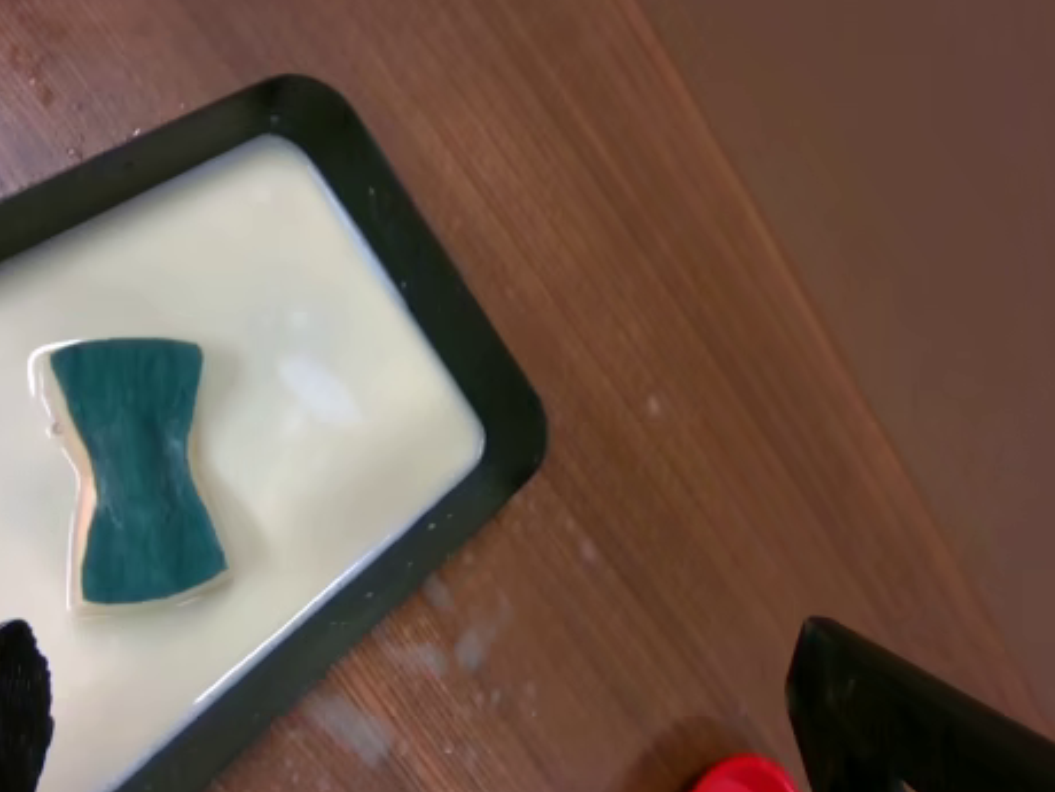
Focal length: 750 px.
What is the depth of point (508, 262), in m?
0.372
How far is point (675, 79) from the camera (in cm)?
45.3
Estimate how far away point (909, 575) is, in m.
0.478
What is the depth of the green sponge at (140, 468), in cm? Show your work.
True size ≈ 8.5 cm
Opposite edges: (122, 341), (159, 598)
Size in the image = √((159 - 122)² + (598 - 341)²) = 260 px
Depth = focal length · true size / size in the image = 750 · 8.5 / 260 = 24.5 cm
